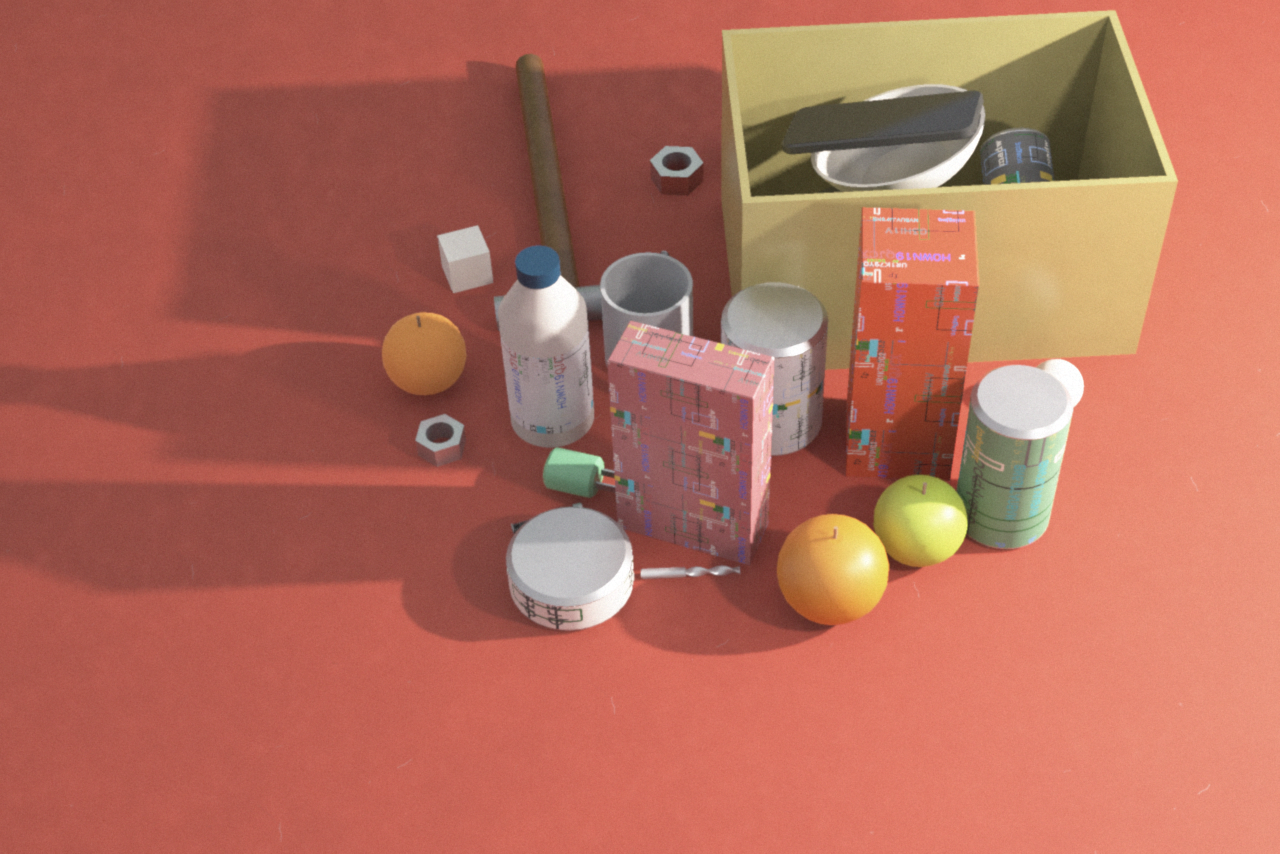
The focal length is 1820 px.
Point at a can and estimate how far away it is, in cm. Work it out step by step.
Location: (795, 350)
Edge pixels: (774, 282), (774, 455)
Span in the image = 455 - 282 = 173 px
Real span ≈ 12.6 cm
Depth = focal length * real span / span in the image = 1820 * 12.6 / 173 = 132.6 cm
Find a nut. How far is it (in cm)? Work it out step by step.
Location: (437, 431)
Edge pixels: (417, 447), (464, 433)
Span in the image = sqrt((464 - 417)^2 + (447 - 433)^2) = 49 px
Real span ≈ 3.5 cm
Depth = focal length * real span / span in the image = 1820 * 3.5 / 49 = 130.0 cm
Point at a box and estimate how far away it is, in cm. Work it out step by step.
Location: (691, 440)
Edge pixels: (612, 440), (770, 445)
Span in the image = sqrt((770 - 612)^2 + (445 - 440)^2) = 158 px
Real span ≈ 10.5 cm
Depth = focal length * real span / span in the image = 1820 * 10.5 / 158 = 120.9 cm
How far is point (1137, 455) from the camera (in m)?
1.314
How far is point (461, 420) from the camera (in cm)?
135.8
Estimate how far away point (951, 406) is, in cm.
124.6
